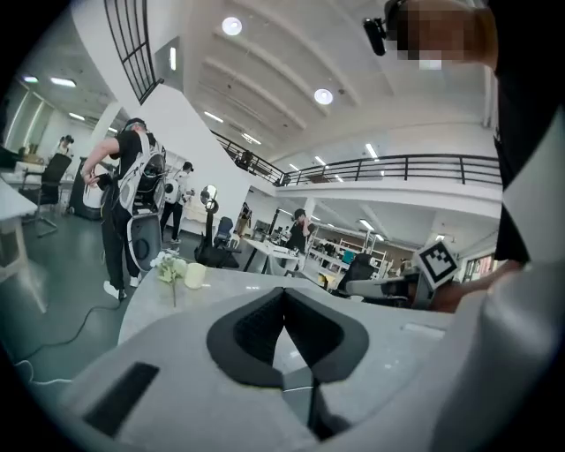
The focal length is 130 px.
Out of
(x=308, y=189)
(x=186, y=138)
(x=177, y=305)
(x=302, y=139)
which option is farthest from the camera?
(x=302, y=139)

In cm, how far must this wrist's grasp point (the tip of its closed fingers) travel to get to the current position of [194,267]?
59.4

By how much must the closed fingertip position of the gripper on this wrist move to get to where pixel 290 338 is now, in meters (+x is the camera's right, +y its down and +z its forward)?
(0.020, 0.399, 0.305)

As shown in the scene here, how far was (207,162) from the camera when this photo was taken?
126.67 inches

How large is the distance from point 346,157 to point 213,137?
5.97 metres

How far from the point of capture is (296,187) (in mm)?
5103

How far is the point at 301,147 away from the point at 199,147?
14.978 ft

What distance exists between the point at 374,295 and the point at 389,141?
15.138 feet

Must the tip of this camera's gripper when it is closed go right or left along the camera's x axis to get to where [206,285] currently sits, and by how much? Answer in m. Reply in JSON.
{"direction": "left", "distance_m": 0.383}

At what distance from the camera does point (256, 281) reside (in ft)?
2.71

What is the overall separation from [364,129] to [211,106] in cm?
742.9

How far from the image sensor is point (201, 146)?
3017 mm

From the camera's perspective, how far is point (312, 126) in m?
5.58

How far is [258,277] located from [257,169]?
5.87m

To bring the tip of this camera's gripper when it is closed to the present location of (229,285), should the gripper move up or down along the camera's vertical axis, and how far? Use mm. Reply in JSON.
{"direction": "down", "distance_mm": 295}

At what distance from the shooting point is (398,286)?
6.53 inches

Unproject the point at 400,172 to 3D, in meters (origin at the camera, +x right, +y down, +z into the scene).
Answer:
(2.770, -1.151, 2.436)

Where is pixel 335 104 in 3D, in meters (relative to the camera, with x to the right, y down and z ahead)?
(2.185, -4.816, 4.226)

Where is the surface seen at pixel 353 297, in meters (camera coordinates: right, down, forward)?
(0.805, 0.865, 1.295)

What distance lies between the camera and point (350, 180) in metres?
3.74

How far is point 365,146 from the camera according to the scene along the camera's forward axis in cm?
486.0

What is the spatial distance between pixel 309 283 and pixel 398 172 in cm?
334.2

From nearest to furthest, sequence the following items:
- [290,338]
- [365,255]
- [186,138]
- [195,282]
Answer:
[290,338], [195,282], [365,255], [186,138]

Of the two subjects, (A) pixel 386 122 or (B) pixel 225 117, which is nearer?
(A) pixel 386 122

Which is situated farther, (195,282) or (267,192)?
(267,192)

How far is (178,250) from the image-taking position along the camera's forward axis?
7.344 ft

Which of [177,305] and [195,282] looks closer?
[177,305]
